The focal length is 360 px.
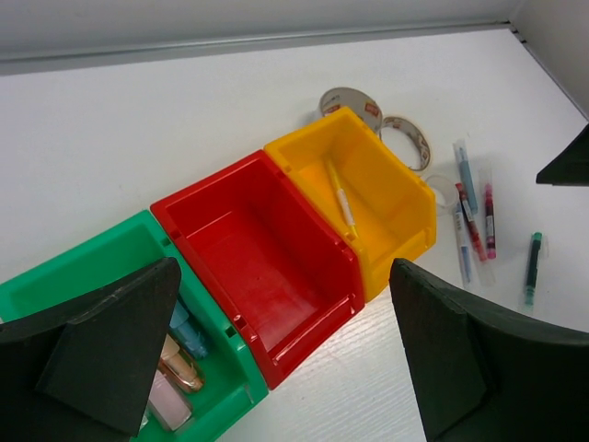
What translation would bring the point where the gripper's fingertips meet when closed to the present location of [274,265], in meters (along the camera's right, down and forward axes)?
(-0.017, 0.026, 0.227)

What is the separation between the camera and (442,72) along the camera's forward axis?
1.944ft

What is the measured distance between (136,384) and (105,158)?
343 mm

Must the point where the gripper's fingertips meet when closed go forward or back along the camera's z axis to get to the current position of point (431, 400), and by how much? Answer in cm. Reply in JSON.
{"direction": "back", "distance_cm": 4.6}

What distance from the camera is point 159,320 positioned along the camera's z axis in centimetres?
13.0

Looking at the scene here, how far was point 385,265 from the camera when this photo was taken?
1.171ft

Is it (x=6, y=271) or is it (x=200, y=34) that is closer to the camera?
(x=6, y=271)

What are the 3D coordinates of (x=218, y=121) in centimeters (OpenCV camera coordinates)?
(-9.7, -12.9, 44.5)

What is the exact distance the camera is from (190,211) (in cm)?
32.9

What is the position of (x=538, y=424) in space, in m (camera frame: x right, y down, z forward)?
(0.042, 0.035, 0.062)

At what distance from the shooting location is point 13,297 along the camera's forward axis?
24.7 cm

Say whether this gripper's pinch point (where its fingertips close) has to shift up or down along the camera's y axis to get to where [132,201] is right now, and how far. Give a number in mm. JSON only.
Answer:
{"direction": "up", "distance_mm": 42}

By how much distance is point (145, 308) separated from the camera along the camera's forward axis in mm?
118

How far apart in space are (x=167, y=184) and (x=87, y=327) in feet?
1.075

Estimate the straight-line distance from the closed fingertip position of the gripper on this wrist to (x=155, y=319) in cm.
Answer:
5.3

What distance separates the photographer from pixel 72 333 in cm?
8.0

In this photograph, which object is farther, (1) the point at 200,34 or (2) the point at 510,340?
(1) the point at 200,34

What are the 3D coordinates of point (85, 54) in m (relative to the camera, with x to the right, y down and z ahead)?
(-0.275, -0.221, 0.461)

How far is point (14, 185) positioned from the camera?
0.354 m

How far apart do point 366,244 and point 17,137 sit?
0.394m

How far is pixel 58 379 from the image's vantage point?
7.5 centimetres

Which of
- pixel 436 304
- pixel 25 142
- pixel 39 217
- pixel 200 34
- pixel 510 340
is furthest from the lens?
pixel 200 34

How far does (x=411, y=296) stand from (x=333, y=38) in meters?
0.565

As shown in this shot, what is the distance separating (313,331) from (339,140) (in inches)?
8.73

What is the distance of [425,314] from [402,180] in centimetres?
29.4

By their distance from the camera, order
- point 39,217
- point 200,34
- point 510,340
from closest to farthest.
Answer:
point 510,340 → point 39,217 → point 200,34
